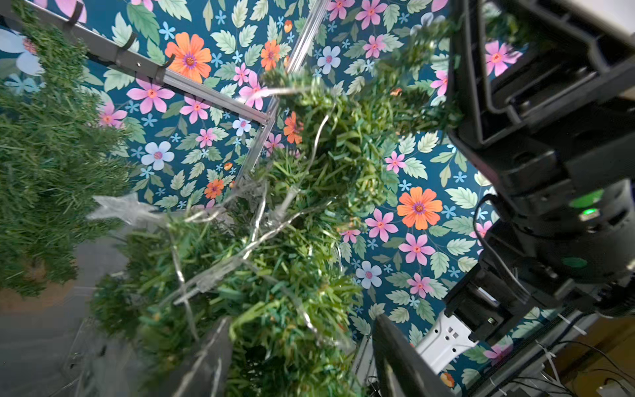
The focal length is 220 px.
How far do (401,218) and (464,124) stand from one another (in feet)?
2.037

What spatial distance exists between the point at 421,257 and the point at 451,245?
0.089 meters

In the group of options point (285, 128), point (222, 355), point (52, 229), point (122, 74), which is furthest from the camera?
point (285, 128)

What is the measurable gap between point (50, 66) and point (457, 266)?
2.942ft

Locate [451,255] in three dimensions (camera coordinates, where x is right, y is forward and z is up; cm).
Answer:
(42.3, 64.7, -15.2)

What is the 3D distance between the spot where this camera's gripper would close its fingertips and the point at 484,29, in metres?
0.153

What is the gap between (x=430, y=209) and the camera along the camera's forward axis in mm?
663

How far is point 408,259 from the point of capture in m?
0.698

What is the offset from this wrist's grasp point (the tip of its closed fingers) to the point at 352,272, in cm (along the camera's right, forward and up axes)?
(16.1, 68.7, -18.7)

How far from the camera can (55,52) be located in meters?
0.262

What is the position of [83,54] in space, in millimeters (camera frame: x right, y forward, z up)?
(-285, 283, 175)

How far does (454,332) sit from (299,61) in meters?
0.837

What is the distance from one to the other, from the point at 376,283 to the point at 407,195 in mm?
291

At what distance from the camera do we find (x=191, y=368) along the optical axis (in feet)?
0.198

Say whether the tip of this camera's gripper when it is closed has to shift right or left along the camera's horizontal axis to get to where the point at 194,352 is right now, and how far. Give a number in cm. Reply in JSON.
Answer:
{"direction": "left", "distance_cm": 3.3}

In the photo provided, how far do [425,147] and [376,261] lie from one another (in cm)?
36.9

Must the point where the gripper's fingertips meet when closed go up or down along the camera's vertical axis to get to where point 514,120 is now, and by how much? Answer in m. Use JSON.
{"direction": "up", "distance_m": 0.088}

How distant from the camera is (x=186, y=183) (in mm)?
778

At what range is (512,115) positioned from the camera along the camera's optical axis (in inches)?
4.41

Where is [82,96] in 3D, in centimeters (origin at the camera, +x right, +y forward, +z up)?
(-30.6, 30.2, 13.3)

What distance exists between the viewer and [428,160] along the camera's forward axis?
0.657 m

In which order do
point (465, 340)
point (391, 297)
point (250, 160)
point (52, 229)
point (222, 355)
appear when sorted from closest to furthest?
1. point (222, 355)
2. point (52, 229)
3. point (465, 340)
4. point (391, 297)
5. point (250, 160)

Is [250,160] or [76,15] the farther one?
[250,160]

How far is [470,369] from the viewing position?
634 mm

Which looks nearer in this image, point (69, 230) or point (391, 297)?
point (69, 230)

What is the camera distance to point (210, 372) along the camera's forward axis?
6.5cm
